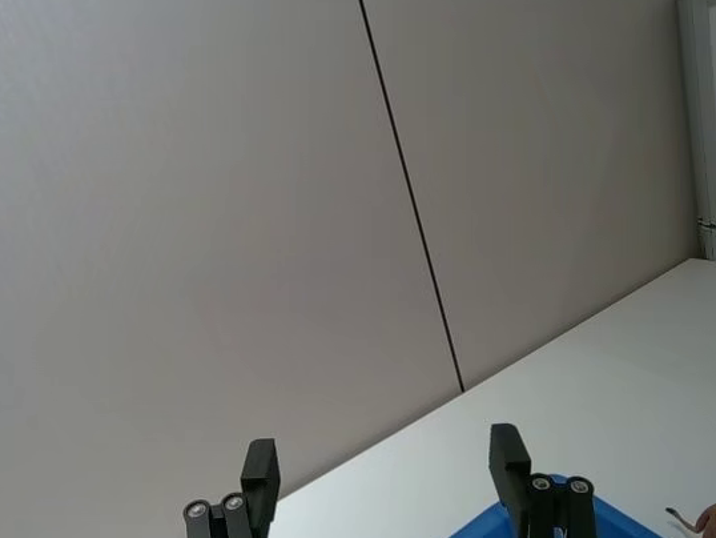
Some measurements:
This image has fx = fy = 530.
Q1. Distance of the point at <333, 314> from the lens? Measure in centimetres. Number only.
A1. 53.1

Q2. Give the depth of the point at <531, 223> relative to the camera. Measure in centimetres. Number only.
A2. 62.7

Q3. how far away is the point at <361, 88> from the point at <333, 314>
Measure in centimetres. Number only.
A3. 22.4

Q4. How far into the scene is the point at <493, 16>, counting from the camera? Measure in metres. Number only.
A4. 0.561

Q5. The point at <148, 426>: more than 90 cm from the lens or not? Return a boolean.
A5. False

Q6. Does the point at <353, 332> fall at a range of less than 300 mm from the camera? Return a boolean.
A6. False

